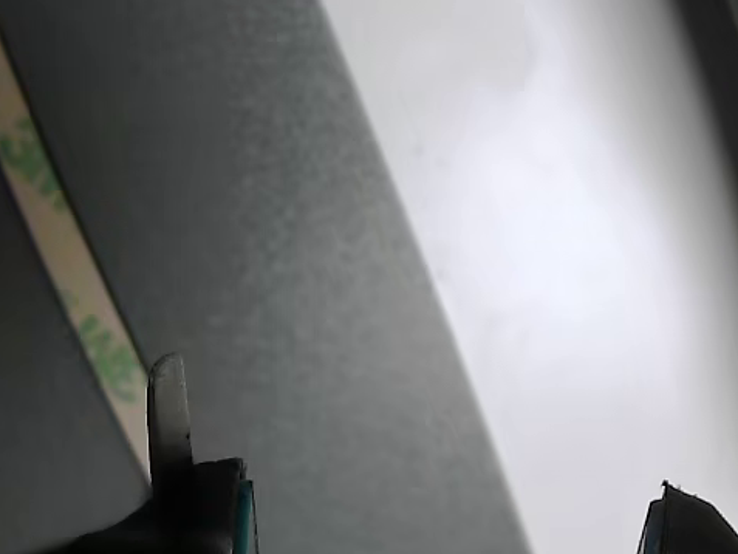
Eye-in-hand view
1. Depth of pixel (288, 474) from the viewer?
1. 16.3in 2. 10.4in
2
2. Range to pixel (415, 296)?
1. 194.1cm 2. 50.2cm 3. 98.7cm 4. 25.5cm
4
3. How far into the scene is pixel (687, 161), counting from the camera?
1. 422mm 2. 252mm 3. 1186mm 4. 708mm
2
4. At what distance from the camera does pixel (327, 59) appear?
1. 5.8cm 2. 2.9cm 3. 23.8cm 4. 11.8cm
3
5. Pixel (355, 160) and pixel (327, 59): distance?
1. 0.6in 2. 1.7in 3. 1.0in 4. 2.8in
3
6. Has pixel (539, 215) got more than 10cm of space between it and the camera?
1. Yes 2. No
1
